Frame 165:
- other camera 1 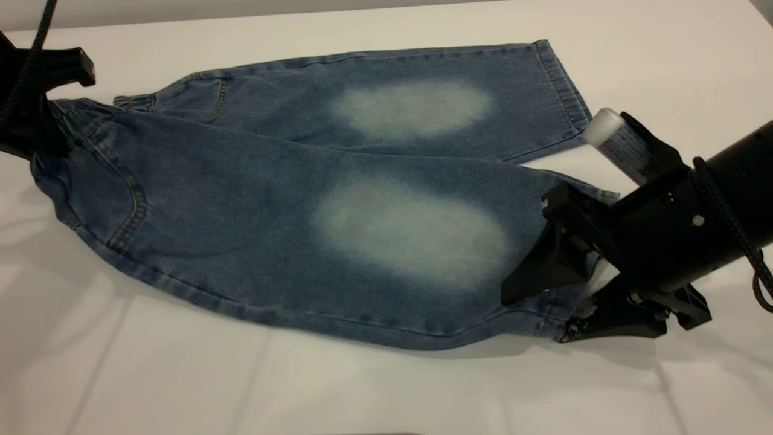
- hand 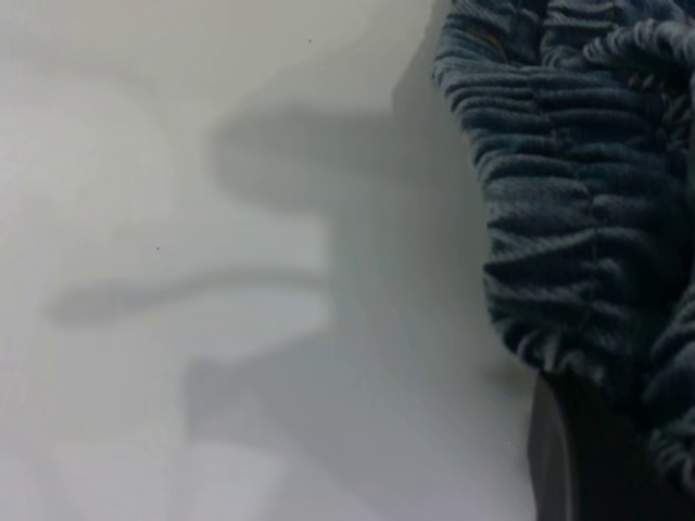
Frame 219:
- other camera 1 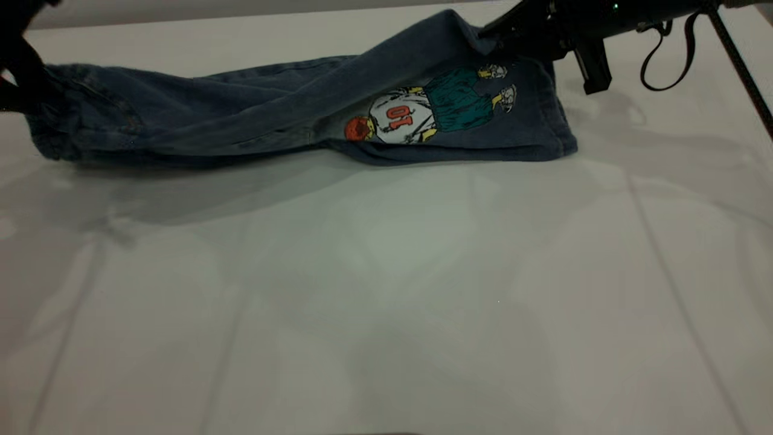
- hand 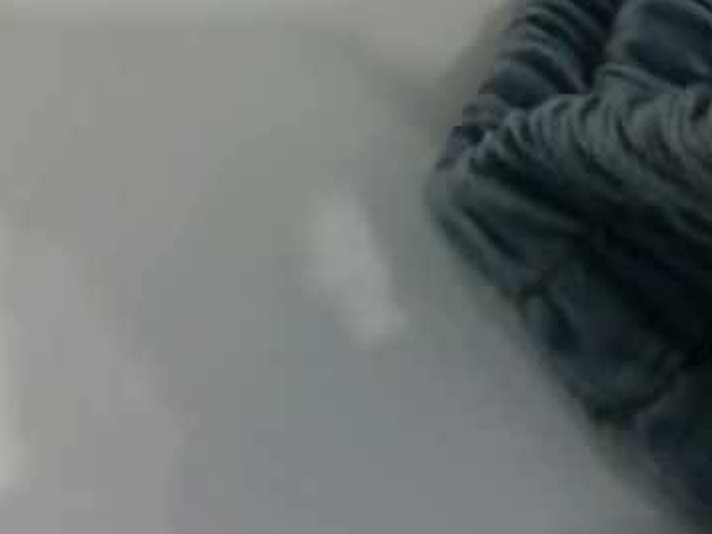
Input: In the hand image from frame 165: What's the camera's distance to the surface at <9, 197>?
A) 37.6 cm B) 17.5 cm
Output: B
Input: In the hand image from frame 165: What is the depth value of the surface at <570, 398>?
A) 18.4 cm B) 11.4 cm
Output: B
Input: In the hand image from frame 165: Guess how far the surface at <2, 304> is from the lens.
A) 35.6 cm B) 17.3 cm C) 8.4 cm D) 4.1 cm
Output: B
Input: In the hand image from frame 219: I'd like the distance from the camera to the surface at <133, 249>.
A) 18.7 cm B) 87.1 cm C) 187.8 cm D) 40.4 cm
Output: A
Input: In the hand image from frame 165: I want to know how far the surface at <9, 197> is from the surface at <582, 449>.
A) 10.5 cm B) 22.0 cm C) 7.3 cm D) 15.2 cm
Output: D
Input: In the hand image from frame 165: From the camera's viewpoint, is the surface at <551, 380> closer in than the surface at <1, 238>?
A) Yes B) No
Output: A
